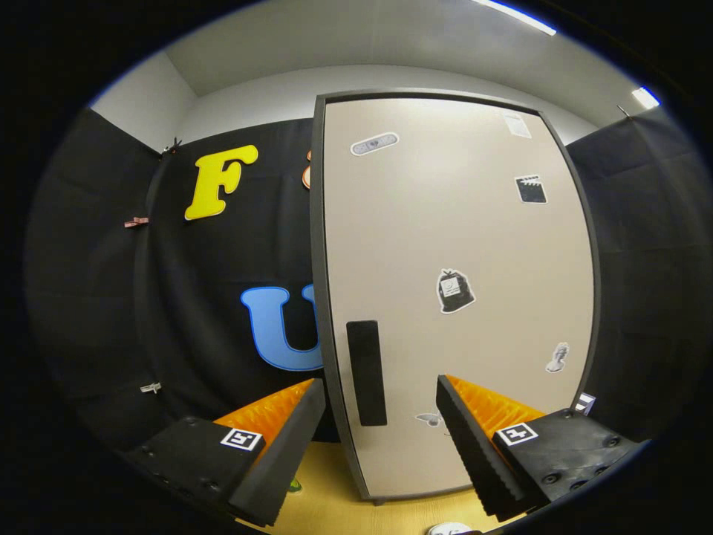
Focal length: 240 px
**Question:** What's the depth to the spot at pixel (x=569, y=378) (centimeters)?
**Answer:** About 20.6 cm

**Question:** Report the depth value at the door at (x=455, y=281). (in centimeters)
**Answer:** About 24.2 cm

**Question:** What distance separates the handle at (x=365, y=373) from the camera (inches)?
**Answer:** About 9.8 in

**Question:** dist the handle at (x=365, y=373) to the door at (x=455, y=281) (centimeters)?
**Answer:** About 15.3 cm

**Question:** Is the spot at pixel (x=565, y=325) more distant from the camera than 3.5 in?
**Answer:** Yep

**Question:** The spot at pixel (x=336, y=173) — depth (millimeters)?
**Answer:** About 273 mm

